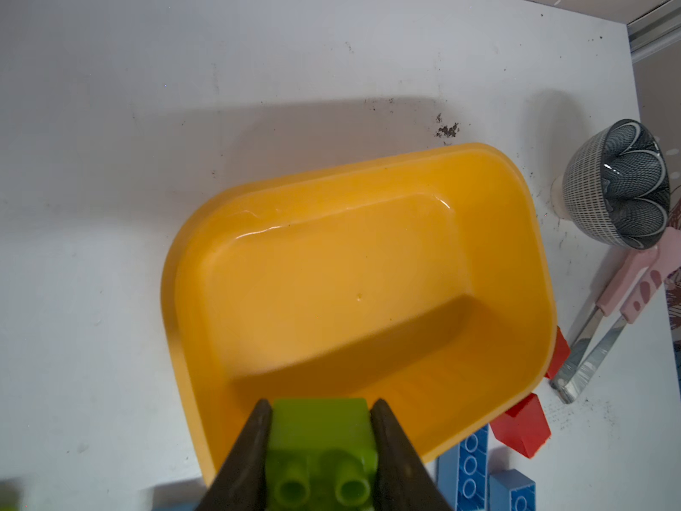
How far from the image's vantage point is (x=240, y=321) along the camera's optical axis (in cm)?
18.7

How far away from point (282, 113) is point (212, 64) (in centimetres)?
5.6

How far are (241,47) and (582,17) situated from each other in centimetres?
42.5

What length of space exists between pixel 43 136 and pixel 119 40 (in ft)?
0.238

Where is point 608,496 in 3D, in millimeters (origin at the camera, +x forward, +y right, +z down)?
(344, 293, 248)

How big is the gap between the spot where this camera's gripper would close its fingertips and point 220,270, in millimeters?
120

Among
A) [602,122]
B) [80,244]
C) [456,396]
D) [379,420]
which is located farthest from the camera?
[602,122]

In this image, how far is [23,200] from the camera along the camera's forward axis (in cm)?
14.9

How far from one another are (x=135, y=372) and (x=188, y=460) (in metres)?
0.062

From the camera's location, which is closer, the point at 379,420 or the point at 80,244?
the point at 379,420

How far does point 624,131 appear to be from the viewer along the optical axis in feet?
0.957

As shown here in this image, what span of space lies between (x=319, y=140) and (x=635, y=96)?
0.459 meters

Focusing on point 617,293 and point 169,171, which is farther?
point 617,293

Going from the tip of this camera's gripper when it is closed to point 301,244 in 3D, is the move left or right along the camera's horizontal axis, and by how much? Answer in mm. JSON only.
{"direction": "left", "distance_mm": 21}

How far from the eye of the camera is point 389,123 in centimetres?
24.8

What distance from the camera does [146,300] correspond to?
17.1cm

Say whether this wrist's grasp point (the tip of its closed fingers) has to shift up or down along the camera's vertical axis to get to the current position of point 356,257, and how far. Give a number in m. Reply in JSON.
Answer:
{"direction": "up", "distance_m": 0.048}

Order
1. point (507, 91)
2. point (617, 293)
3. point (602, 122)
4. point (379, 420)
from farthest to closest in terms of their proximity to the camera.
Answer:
point (602, 122)
point (617, 293)
point (507, 91)
point (379, 420)

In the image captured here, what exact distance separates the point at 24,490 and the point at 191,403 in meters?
0.122

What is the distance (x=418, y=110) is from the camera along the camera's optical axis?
261 millimetres

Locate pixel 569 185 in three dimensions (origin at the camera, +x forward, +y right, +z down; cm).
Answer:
(29.0, 21.8, -6.3)

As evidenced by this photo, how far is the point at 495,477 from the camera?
269 mm

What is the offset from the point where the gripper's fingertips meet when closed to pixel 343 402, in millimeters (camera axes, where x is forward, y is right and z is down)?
(-1, 8, -5)

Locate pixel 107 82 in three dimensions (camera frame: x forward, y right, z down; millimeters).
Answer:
(167, -145, -100)

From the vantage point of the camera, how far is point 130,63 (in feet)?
0.565

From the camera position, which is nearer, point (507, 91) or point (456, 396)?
point (456, 396)

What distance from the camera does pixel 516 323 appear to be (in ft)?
0.779
